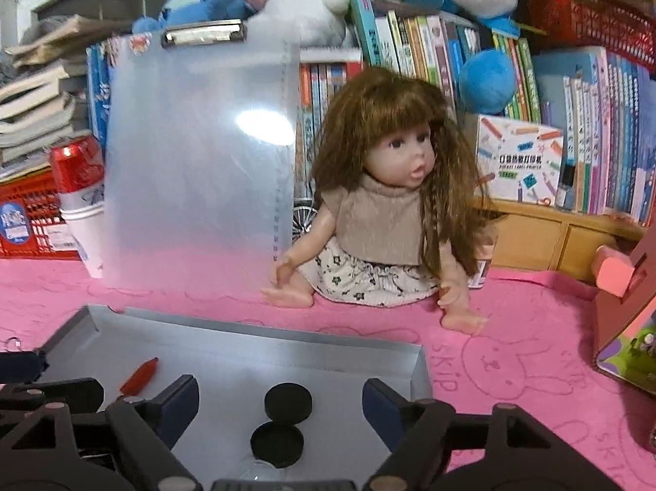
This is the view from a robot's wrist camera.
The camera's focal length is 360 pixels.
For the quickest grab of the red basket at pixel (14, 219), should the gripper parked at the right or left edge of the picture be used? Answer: Left
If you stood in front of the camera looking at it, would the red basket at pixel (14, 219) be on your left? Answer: No
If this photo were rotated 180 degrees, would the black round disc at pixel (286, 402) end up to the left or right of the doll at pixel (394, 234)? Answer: Right
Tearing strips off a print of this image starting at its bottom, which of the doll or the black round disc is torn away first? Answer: The black round disc
